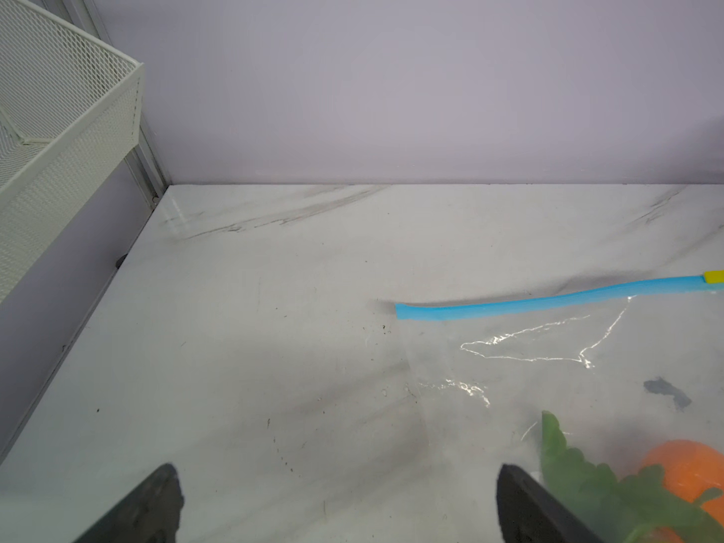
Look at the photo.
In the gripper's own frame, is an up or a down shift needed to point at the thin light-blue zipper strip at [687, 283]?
down
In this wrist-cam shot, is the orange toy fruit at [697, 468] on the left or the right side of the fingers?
right
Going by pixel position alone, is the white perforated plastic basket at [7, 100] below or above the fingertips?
above
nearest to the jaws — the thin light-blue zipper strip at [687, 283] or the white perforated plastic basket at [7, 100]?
thin light-blue zipper strip
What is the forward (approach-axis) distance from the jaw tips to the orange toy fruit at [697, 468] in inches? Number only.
2.9
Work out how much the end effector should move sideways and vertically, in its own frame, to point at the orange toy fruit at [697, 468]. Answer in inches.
8.5 to the right, then 3.6 down
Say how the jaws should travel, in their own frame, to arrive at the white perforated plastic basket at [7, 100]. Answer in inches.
10.2 to the left, then 3.8 up, then 9.4 forward
